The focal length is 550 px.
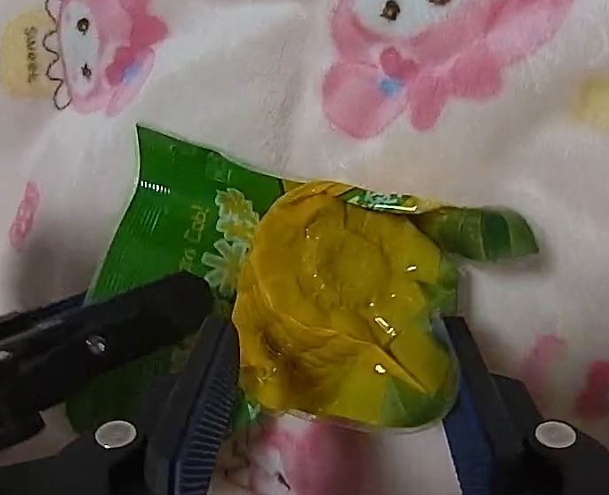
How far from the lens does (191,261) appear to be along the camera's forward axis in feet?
0.535

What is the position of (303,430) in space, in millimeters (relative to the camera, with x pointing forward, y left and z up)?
(155, 1, -54)

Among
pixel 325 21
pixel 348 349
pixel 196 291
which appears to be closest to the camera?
pixel 348 349

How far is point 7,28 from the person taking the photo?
0.762ft

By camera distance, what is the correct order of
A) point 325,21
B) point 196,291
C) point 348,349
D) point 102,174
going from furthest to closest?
point 102,174, point 325,21, point 196,291, point 348,349

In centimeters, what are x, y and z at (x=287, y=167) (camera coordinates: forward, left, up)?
(17.1, 0.5, 2.5)

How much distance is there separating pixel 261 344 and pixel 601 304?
8.4 cm

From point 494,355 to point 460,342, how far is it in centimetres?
3.0

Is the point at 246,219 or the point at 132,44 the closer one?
the point at 246,219

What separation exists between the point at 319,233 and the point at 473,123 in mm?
54

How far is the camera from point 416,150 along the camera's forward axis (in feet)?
0.499

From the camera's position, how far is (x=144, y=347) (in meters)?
0.140

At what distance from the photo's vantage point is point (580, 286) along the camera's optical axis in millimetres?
124

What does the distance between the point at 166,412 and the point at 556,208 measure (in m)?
0.105

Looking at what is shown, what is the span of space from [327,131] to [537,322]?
8.6 cm

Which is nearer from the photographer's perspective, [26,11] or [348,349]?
[348,349]

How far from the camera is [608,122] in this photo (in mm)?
126

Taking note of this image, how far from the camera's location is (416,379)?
0.113m

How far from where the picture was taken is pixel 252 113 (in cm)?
18.1

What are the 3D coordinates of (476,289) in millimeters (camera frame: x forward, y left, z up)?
(137, -44, -11)

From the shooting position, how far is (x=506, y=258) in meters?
0.133

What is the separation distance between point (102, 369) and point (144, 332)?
0.016 meters
